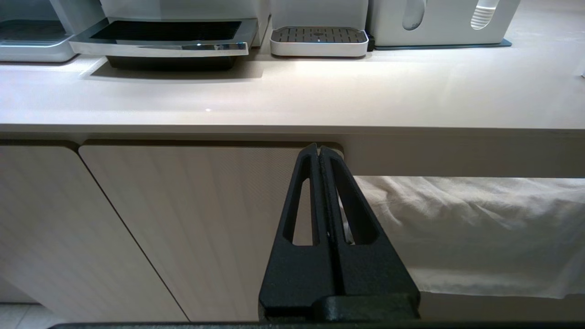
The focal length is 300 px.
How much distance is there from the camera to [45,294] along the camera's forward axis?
0.851 metres

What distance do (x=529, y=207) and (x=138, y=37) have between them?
92.1 cm

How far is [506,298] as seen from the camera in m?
0.774

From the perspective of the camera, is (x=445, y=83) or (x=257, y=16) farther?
(x=257, y=16)

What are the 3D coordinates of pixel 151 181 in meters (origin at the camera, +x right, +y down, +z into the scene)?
(-0.232, 0.022, 0.486)

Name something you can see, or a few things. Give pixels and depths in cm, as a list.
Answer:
- white cloth [457,229]: 74.0 cm

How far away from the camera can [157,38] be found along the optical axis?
50.7cm

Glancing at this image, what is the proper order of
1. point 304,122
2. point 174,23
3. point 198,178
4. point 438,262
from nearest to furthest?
point 304,122
point 198,178
point 174,23
point 438,262

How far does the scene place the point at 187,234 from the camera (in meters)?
0.594

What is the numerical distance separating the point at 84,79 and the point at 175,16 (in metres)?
0.198

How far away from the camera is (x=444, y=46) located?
2.014 feet

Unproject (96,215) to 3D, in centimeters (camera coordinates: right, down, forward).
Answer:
(-37.4, 9.0, 56.1)

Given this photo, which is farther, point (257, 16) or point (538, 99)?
point (257, 16)

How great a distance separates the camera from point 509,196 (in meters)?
0.729

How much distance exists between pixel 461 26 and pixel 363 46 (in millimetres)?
214

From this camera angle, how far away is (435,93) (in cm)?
47.3

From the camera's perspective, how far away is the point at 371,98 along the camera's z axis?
462 millimetres

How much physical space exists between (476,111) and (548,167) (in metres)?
0.148
